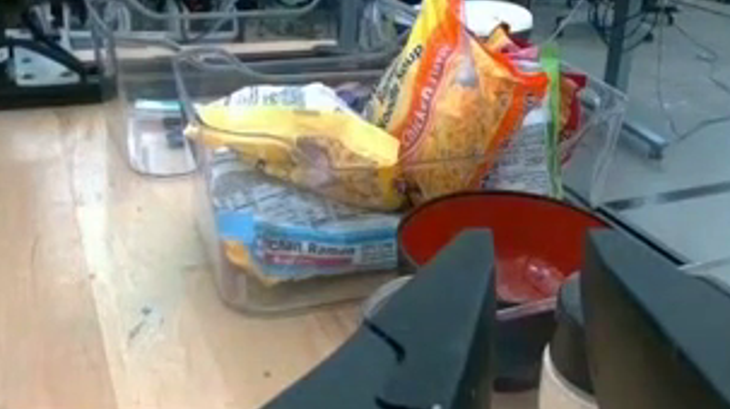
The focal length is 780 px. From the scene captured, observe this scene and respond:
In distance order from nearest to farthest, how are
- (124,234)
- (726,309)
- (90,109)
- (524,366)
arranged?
(726,309) → (524,366) → (124,234) → (90,109)

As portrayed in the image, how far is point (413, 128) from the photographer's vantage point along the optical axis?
45.1cm

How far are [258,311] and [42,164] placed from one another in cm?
25.4

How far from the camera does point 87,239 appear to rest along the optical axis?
49.3 cm

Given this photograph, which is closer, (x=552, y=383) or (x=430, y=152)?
(x=552, y=383)

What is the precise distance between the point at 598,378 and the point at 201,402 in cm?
29.4

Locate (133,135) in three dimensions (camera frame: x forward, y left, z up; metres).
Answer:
(0.637, 0.180, 0.056)

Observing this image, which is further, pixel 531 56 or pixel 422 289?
pixel 531 56

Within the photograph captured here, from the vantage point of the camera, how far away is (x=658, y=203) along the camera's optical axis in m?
2.52

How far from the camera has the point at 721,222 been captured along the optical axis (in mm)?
2415

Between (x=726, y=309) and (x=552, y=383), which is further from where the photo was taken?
(x=552, y=383)

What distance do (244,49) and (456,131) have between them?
0.49 metres

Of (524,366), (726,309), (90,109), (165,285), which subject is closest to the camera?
(726,309)

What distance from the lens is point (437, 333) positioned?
0.242 feet

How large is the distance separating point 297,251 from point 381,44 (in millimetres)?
412

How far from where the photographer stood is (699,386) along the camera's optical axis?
6.4cm

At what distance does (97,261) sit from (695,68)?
4.07 meters

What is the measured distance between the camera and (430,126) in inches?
17.29

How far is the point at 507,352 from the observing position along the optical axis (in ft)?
1.12

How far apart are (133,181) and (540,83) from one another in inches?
12.02

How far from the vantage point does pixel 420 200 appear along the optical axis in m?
0.46

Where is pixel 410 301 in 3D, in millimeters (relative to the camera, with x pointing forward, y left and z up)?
(81, -5, -10)

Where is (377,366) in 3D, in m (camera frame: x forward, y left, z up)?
(0.067, -0.001, -0.013)
